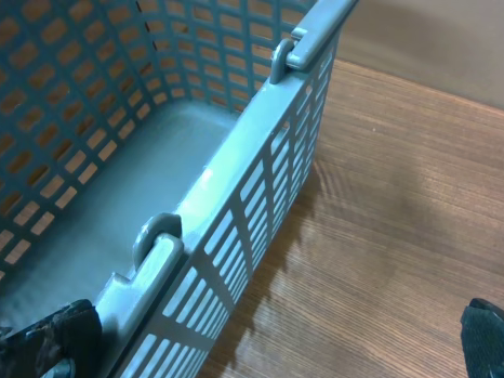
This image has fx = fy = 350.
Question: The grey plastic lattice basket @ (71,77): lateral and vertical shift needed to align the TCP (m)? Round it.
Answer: left by 0.21 metres, then up by 0.03 metres

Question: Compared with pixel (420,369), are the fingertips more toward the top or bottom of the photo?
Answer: top

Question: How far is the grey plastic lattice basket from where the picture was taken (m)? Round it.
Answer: 0.34 metres

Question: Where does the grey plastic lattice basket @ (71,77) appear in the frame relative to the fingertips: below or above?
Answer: above

